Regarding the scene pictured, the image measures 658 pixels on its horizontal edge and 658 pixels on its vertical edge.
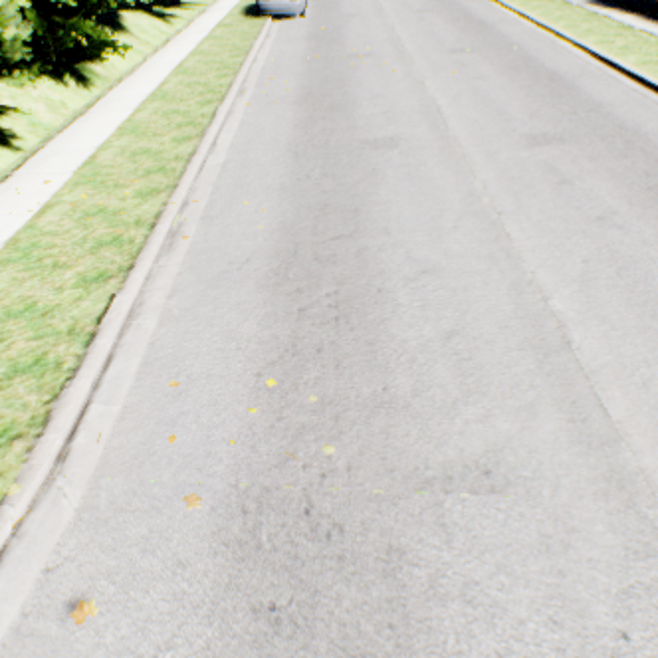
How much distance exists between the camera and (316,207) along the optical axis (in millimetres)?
9060

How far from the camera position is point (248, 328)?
6489 millimetres

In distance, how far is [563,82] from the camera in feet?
48.4

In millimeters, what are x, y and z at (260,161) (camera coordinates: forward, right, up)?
(10736, -1222, 2902)

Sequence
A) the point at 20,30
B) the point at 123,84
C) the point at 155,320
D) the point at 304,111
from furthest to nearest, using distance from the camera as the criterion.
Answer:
the point at 123,84
the point at 304,111
the point at 20,30
the point at 155,320

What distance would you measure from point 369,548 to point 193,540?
3.89 feet

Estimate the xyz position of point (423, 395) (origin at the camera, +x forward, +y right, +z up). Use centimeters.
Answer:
(566, 76, -55)

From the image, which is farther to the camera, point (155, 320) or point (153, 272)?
point (153, 272)

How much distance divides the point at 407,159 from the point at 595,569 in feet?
25.1

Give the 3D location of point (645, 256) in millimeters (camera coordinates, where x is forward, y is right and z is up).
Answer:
(7810, 3499, 851)

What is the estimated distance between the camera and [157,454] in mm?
4972

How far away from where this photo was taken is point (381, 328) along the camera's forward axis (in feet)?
21.4

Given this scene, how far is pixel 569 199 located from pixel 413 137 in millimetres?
3421

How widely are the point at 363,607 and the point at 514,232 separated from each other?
18.4ft

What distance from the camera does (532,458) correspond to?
5.09m

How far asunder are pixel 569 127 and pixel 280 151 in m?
5.17

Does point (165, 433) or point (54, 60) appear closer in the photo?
point (165, 433)

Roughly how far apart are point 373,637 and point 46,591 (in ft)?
6.71

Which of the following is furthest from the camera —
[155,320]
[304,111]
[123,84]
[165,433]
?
[123,84]

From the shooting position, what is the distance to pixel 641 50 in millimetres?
16741

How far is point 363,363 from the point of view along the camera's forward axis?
6.02m

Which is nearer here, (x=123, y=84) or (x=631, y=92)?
(x=631, y=92)

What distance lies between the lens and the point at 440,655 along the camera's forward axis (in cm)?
379
